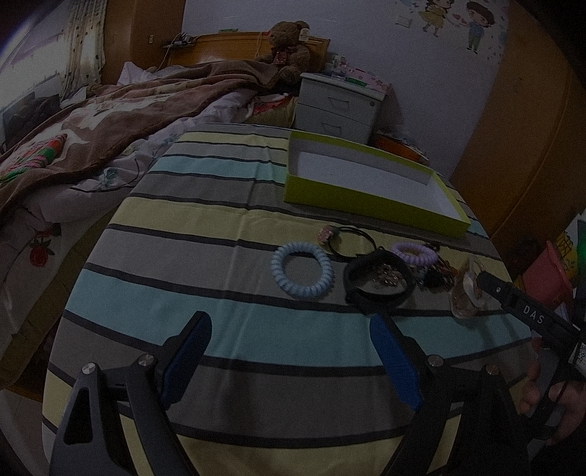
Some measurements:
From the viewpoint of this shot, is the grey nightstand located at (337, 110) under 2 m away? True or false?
True

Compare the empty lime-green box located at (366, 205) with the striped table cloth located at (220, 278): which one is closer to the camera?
That would be the striped table cloth.

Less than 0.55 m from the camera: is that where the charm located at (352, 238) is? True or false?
True

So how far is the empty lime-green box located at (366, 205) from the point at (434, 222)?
The distance is about 0.106 m.

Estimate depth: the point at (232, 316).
It's 0.152 m away.

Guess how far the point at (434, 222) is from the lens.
Depth: 0.252 m.

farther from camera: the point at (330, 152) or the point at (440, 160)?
The point at (440, 160) is the more distant one.

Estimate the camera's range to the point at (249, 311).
0.157 m or so.

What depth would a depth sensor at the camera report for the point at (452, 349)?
It's roughly 0.157 m from the lens.

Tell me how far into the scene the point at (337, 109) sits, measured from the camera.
About 0.884 m from the camera.

